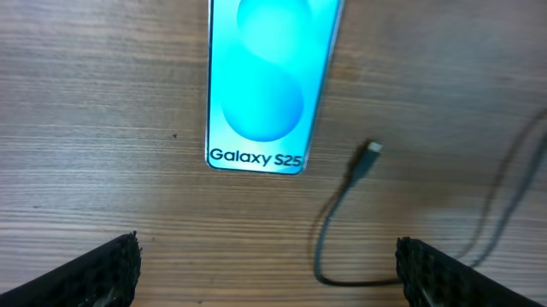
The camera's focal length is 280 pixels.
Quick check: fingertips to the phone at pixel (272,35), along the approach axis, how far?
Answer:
Around 3.8 in
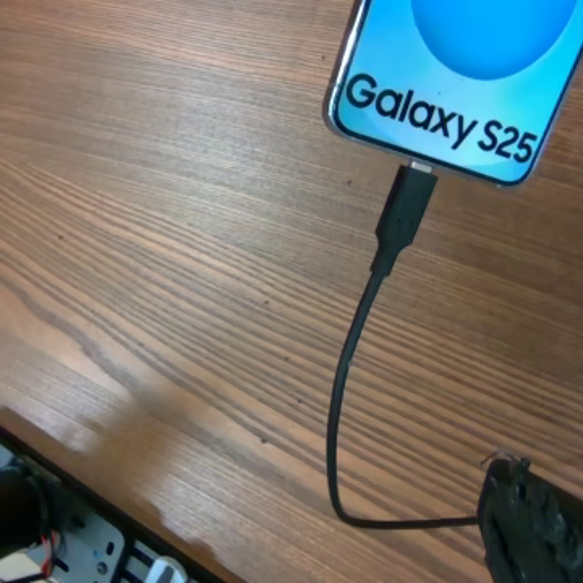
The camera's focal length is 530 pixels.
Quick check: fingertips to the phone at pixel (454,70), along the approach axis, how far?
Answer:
Around 3.4 in
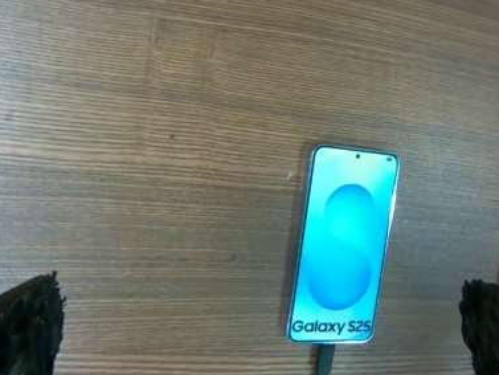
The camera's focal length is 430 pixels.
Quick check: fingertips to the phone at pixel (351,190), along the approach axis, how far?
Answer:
Around 7.8 in
